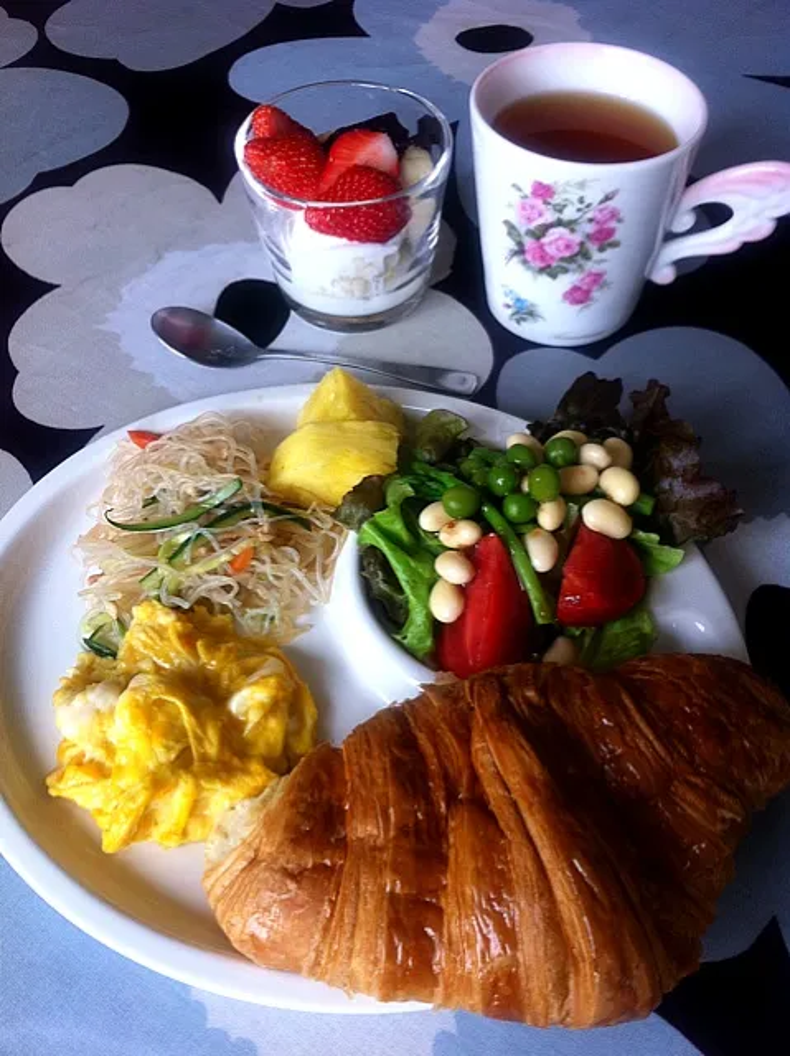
The z-distance from the camera to the glass dessert cup at (337,259) is 20.1 in.
The real-world distance between the glass dessert cup at (337,259) and the metal spoon at (243,350) is approximately 2.0 in.
The distance between the lens and the metal spoon at (243,350) is 21.0 in.
Looking through the camera, the pineapple slice at (332,459) is about 18.3 in away.
